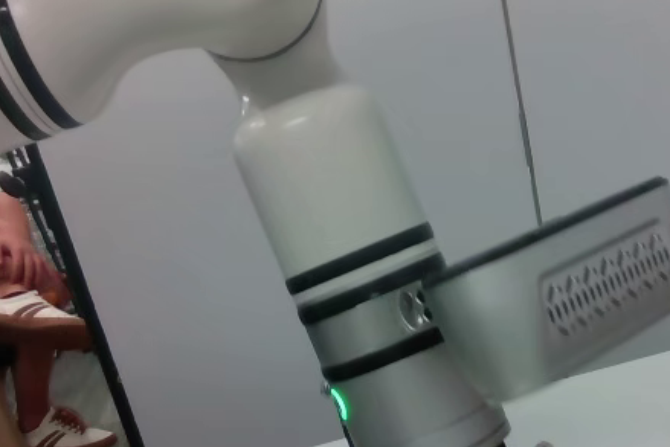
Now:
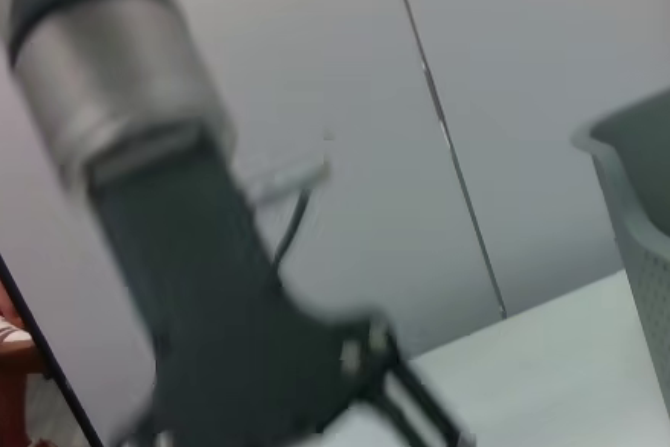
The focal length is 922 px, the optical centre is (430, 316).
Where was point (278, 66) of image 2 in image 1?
[374, 92]
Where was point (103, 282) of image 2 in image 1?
[168, 283]
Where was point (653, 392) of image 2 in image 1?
out of view
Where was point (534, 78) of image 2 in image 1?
[630, 136]
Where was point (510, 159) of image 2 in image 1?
hidden
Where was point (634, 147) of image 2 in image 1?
out of view
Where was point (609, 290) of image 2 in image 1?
out of view
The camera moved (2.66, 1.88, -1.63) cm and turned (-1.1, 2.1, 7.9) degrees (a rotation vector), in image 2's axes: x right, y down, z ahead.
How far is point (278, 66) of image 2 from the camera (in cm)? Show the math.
In image 1: (374, 92)
Lens distortion: small
Without the rotation = (374, 92) rotated by (1.1, -2.1, -7.9) degrees = (308, 85)
Disparity in x = 308 - 278 = 30 px
Pixels from centre = 308 - 430 = -122 px
Depth = (focal length · move right - pixels from centre · move ahead) / disparity = (922 · 2.66 - (-122) · (-1.63)) / 30 = (2452.52 - 198.86) / 30 = 2253.66 / 30 = 75.1 cm
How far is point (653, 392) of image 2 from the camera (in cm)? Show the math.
In image 1: out of view, so can't triangulate
Depth ≈ 59.4 cm
